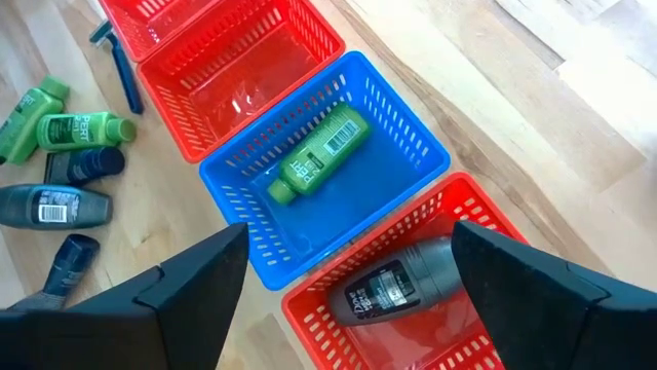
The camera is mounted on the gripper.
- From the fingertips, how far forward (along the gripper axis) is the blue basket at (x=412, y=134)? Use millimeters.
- Close to 145 mm.
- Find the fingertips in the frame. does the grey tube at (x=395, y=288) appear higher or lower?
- In the frame, the grey tube at (x=395, y=288) appears lower than the fingertips.
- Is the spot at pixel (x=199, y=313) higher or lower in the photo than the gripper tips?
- In the photo, the spot at pixel (x=199, y=313) appears lower than the gripper tips.
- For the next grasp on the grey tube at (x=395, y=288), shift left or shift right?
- Right, judging by the image.
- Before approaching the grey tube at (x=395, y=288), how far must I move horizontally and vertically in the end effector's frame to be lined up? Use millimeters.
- In the gripper's frame, pointing the fingers straight at the grey tube at (x=395, y=288) calls for a shift of 36 mm right and 91 mm down.
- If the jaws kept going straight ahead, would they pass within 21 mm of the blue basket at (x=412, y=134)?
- no
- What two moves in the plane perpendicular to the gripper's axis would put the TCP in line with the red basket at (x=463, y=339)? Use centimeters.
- It's 9.1 cm right and 14.1 cm down in the gripper's frame.
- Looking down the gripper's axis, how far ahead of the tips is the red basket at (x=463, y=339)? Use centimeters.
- Approx. 9.7 cm.
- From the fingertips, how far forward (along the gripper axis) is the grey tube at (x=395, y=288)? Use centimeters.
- The grey tube at (x=395, y=288): 9.3 cm.
